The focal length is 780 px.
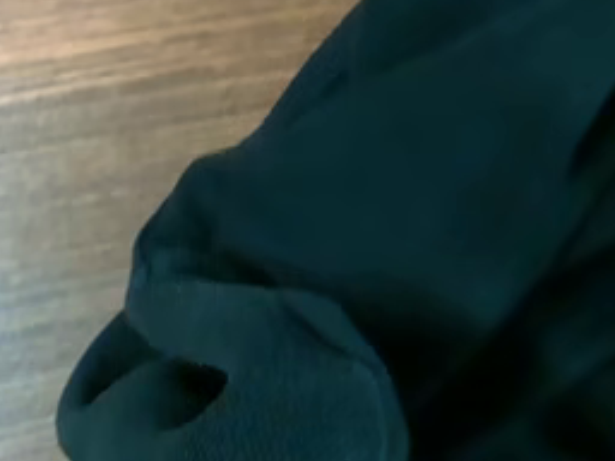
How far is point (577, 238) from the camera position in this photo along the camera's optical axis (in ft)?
0.726

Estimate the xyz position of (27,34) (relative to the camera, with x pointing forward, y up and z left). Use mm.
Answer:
(231, 57, 82)

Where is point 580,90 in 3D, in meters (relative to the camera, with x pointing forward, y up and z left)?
(0.212, 0.038, -0.073)

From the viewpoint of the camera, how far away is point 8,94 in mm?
229

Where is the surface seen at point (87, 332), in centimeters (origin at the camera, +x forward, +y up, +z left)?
(22.7, -3.0, 6.4)

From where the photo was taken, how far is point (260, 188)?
0.648ft

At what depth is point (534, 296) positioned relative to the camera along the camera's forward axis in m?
0.219

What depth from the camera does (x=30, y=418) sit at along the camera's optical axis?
0.222m

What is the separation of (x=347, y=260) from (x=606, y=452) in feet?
0.313

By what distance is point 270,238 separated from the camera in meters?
0.194

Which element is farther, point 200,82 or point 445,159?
point 200,82

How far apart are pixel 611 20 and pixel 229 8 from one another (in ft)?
0.360

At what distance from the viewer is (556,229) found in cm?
21.8

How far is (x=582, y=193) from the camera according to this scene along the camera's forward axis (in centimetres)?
21.9

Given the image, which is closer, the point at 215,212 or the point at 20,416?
the point at 215,212

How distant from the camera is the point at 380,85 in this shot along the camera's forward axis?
207 mm

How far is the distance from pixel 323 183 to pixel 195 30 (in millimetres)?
73

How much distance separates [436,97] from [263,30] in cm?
6.4

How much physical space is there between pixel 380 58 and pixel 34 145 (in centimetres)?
10.3

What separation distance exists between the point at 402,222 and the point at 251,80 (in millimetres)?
70

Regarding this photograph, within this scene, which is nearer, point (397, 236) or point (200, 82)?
point (397, 236)
